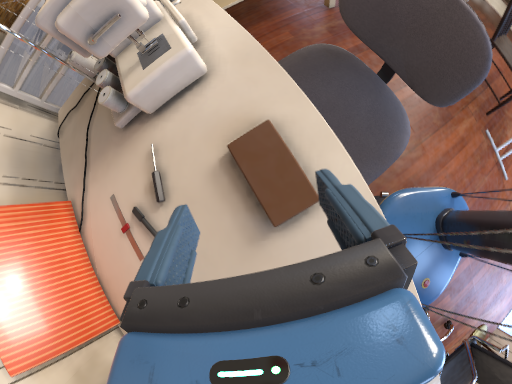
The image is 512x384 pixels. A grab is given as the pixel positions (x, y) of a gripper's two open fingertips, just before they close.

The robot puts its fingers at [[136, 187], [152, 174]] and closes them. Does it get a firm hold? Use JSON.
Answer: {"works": false, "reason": "misses"}

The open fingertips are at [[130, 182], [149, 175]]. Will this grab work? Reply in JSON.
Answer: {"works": false, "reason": "misses"}

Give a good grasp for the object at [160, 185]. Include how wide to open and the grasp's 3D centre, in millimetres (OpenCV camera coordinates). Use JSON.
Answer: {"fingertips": [[150, 176], [165, 170]], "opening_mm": 36, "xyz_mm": [-174, -33, 347]}

